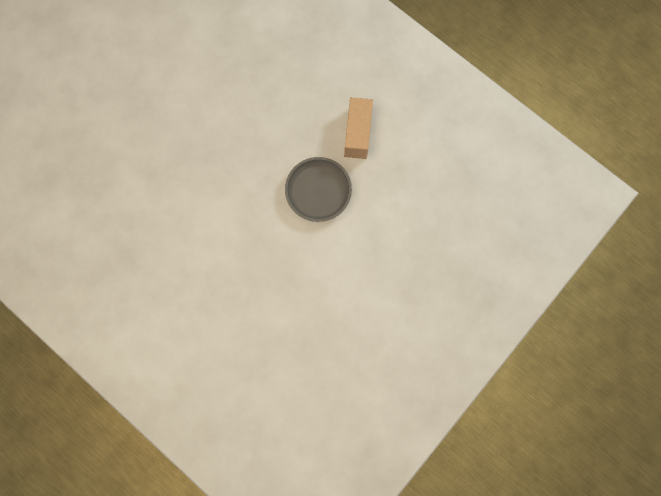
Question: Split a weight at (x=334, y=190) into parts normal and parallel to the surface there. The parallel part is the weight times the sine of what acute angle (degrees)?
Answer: 0°.

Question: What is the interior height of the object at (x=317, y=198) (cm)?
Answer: 1.0cm.

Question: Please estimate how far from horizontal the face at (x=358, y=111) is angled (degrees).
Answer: 0°.

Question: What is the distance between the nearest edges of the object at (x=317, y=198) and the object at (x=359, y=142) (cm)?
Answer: 1.4cm.

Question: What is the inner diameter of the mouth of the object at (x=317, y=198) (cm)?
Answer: 7.7cm.

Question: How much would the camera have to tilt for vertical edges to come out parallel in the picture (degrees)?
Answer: 80°.

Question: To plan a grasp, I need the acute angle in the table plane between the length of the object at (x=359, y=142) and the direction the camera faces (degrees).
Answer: 6°.

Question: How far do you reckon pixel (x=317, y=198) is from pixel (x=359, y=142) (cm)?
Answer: 8.8cm.

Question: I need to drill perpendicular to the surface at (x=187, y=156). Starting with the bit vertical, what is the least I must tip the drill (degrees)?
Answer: 0°.

